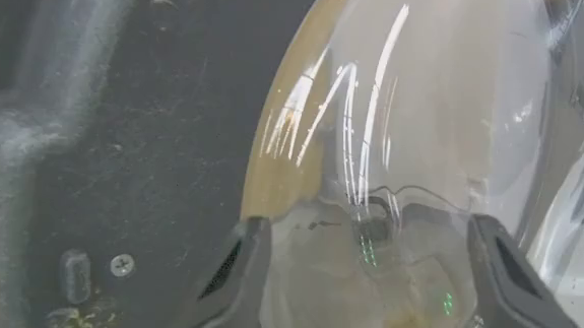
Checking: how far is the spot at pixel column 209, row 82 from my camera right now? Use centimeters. 18.1 centimeters
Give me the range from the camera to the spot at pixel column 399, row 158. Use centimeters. 19.0 centimeters
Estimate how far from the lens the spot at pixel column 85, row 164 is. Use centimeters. 16.5 centimeters
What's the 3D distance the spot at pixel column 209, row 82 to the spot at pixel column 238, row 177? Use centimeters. 3.7 centimeters
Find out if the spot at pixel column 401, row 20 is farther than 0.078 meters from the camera yes
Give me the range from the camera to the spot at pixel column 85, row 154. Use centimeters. 16.5 centimeters
